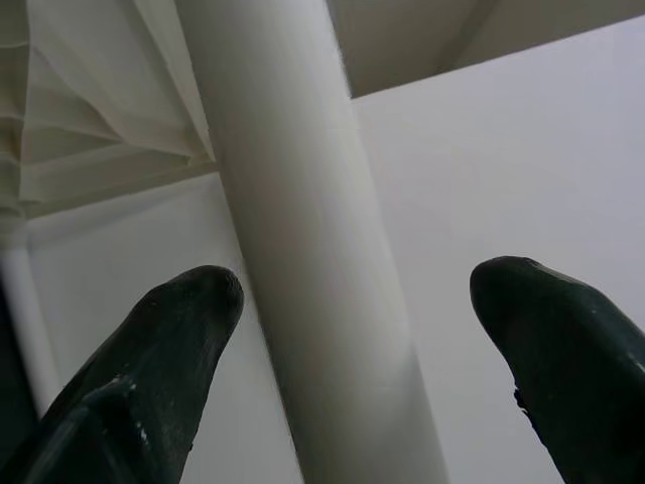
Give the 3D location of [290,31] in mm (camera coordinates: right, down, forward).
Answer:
(-6, -39, 78)

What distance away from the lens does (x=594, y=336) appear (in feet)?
0.204

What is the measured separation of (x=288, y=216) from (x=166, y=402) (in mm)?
39

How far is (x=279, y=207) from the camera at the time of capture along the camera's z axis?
0.265 feet

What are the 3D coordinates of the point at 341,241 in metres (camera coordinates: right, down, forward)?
(0.004, 0.001, 0.079)

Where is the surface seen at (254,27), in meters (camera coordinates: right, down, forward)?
(-0.013, -0.040, 0.079)

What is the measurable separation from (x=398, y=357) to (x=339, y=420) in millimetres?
17

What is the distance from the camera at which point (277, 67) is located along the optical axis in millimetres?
78

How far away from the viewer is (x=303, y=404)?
8.3 cm

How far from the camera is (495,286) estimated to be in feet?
0.295

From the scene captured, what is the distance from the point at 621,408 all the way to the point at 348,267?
4.7 cm

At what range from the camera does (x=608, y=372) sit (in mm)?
59

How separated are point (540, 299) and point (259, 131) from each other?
0.062 meters

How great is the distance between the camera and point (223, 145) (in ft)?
0.281

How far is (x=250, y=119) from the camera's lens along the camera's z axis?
3.16 inches

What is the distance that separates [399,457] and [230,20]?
0.300ft

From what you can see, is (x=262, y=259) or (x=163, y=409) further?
(x=262, y=259)

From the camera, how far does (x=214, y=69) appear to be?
8.3 centimetres
